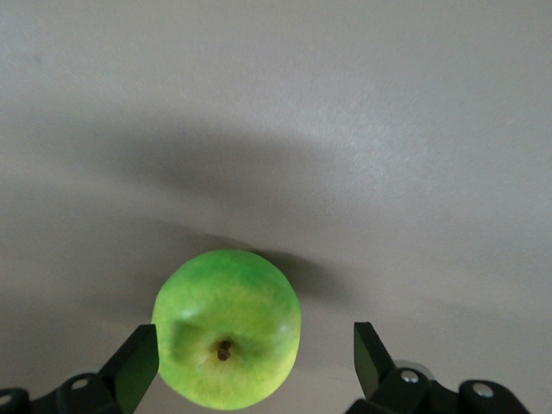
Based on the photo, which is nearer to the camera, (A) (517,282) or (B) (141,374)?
(B) (141,374)

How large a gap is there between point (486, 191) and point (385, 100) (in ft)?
0.274

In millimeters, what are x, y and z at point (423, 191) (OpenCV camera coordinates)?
(89, -10, 203)

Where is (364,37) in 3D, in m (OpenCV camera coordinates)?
(0.049, -0.097, 0.188)

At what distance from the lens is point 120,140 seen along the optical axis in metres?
0.202

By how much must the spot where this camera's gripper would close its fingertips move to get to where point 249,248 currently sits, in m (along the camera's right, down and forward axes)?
(-0.007, -0.034, 0.049)

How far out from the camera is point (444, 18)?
186 millimetres

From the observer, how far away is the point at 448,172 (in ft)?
0.659

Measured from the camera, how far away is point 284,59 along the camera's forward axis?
0.629ft

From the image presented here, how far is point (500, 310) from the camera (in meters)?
0.216

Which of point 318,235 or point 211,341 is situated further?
point 318,235

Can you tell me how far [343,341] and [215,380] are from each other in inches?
3.87

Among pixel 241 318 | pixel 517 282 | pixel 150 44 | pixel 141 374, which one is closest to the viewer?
pixel 141 374

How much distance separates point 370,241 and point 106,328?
0.186m

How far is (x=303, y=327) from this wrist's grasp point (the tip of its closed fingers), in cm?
6.7

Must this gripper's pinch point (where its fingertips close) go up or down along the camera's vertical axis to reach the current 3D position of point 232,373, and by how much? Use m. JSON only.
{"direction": "down", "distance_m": 0.019}

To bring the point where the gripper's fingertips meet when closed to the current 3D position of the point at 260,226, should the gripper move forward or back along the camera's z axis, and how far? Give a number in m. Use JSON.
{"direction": "forward", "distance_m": 0.046}

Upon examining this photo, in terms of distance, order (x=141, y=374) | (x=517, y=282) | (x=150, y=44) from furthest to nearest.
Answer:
(x=517, y=282), (x=150, y=44), (x=141, y=374)

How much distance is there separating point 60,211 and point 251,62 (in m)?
0.152

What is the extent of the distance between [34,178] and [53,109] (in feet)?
0.148

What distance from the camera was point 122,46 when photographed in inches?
7.57

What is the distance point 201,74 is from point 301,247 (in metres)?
0.120

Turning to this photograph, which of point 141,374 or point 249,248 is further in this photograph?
point 249,248

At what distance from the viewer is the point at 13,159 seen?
206mm

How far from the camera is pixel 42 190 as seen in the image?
209 mm

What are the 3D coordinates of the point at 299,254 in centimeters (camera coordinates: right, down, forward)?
(1.4, 3.0, 21.3)

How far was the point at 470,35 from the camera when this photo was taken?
0.613 feet
